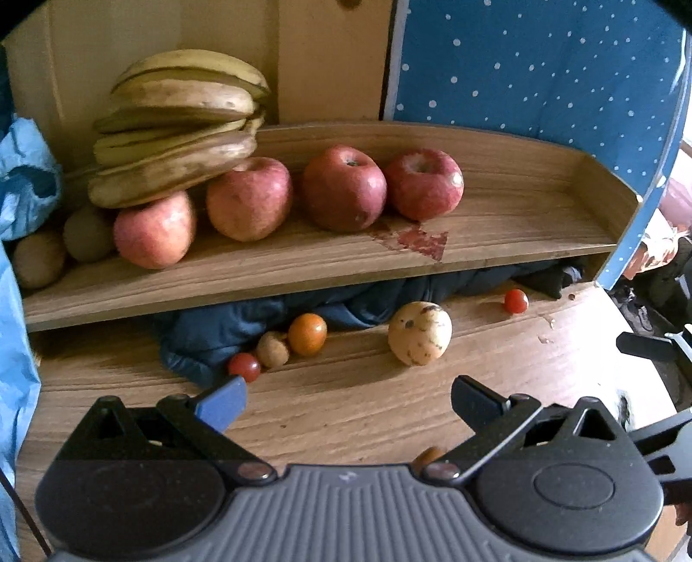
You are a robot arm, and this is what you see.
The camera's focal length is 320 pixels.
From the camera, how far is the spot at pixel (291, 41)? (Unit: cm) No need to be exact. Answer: 18 cm
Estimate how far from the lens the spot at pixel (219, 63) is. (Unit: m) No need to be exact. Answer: 0.16 m
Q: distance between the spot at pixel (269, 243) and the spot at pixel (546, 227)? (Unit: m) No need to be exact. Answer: 0.28 m
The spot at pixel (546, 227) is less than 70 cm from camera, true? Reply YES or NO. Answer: YES
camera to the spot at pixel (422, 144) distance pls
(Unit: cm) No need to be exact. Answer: 26 cm
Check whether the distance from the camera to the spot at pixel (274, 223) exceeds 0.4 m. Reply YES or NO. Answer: NO
